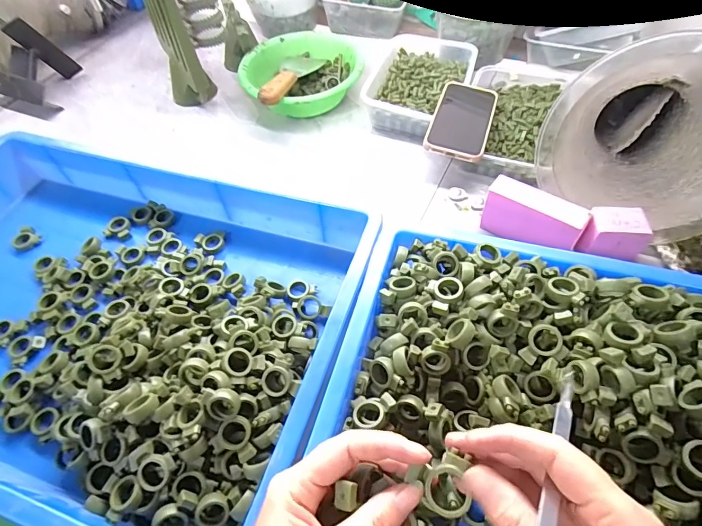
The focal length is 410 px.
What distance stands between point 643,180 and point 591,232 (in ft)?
0.447

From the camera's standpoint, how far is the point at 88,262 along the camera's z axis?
0.513 metres

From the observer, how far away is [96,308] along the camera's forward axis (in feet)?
1.598

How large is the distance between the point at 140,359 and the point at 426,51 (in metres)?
0.669

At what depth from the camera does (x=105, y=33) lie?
2.835 ft

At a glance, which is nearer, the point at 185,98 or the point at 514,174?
the point at 514,174

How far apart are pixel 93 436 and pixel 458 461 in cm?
31.1

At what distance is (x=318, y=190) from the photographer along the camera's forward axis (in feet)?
2.148

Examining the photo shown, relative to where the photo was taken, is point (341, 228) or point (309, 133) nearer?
point (341, 228)

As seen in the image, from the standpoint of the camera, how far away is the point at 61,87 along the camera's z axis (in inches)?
30.17

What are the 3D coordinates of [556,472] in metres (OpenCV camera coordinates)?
(0.105, 0.107, 0.210)

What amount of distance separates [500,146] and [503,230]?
0.508 feet

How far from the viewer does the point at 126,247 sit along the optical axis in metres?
0.531

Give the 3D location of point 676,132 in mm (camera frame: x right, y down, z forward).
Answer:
(406, -163, 512)

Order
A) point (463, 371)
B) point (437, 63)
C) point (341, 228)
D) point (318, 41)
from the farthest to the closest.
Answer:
1. point (318, 41)
2. point (437, 63)
3. point (341, 228)
4. point (463, 371)

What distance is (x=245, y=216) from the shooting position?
1.745 ft

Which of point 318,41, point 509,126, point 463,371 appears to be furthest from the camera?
point 318,41

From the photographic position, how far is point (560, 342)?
351 millimetres

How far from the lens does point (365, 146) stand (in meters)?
0.658

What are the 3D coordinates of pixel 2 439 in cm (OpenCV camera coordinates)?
(-34.9, 17.7, 41.2)

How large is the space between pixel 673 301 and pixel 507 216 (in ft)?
0.619

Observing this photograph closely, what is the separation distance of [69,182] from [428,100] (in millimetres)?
555
